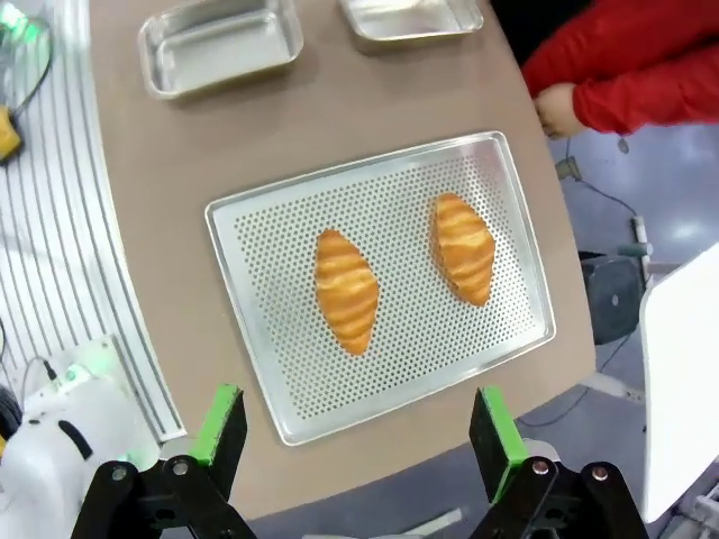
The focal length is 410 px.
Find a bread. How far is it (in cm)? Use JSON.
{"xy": [348, 289], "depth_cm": 44.1}
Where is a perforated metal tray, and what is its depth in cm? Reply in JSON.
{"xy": [433, 341], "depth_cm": 51.3}
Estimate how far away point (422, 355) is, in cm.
51.0
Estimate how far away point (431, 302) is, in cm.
51.1
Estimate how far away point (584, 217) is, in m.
1.614
